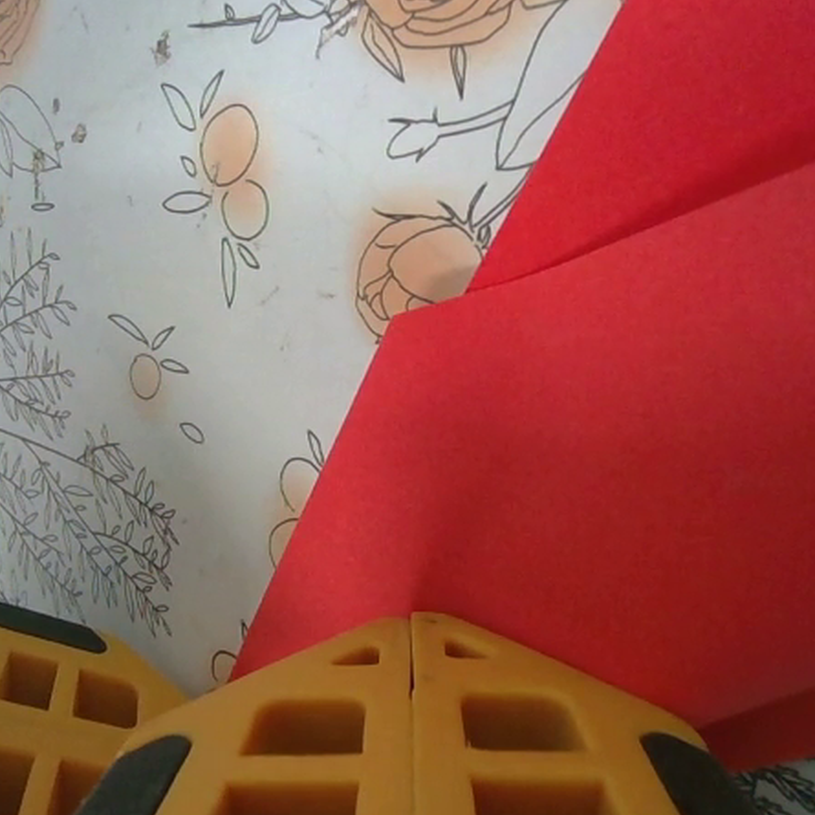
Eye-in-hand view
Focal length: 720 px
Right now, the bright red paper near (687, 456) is 0.046 metres from the gripper tips.
